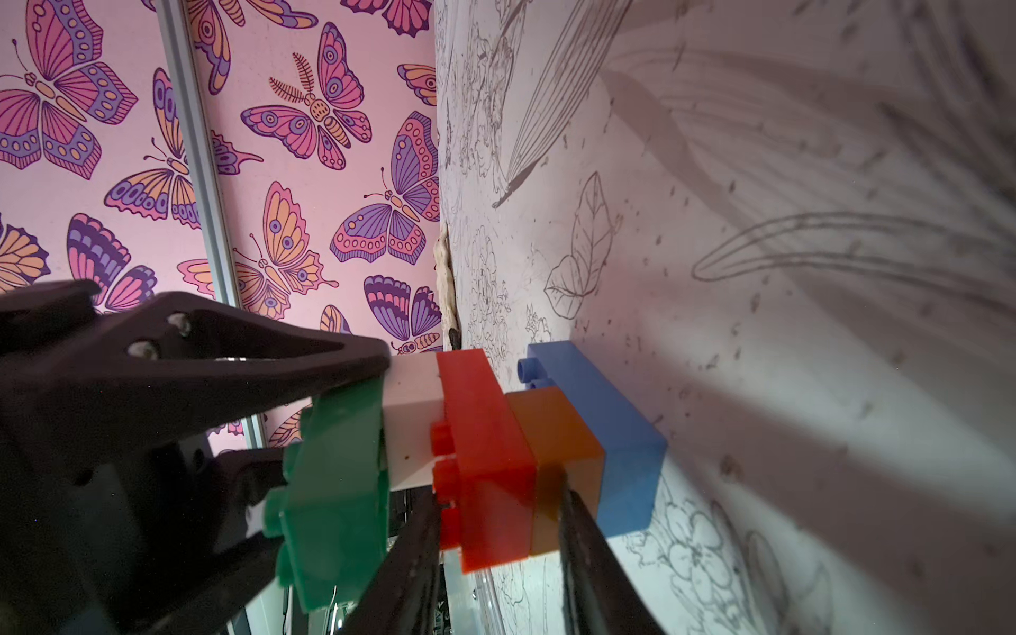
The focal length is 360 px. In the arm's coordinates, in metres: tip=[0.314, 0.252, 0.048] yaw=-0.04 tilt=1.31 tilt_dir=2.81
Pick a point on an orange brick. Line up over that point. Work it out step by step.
Orange brick: pixel (566, 448)
Spot straight below the gripper: (501, 514)
Gap right in the image ≈ 0.001 m
Gap up in the image ≈ 0.016 m
Image right, in the arm's axes = (cos(yaw), sin(yaw)) = (cos(-0.04), sin(-0.04)) = (0.999, -0.040)
Image up, in the arm's axes = (-sin(yaw), cos(yaw)) = (0.040, 0.999)
Move = gap right * image right + gap up * image up = 0.001 * (0.999, -0.040) + 0.016 * (0.040, 0.999) = (0.002, 0.016) m
Goal = tip + move = (0.314, 0.252) + (0.002, 0.016) = (0.316, 0.268) m
Length of the move = sqrt(0.002^2 + 0.016^2) = 0.016 m
Lined up before moving (within 0.02 m)? 0.016 < 0.02, so yes
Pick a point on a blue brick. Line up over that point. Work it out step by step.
Blue brick: pixel (555, 364)
Spot straight below the gripper: (501, 514)
Gap right in the image ≈ -0.040 m, ignoring height (the point only appears right of the landing spot because of the viewpoint)
Gap up in the image ≈ 0.024 m
Image right, in the arm's axes = (cos(yaw), sin(yaw)) = (cos(-0.04), sin(-0.04)) = (0.999, -0.040)
Image up, in the arm's axes = (-sin(yaw), cos(yaw)) = (0.040, 0.999)
Move = gap right * image right + gap up * image up = -0.040 * (0.999, -0.040) + 0.024 * (0.040, 0.999) = (-0.039, 0.026) m
Goal = tip + move = (0.314, 0.252) + (-0.039, 0.026) = (0.275, 0.278) m
Length of the move = sqrt((-0.039)^2 + 0.026^2) = 0.047 m
Lined up before moving (within 0.02 m)? 0.047 >= 0.02, so no
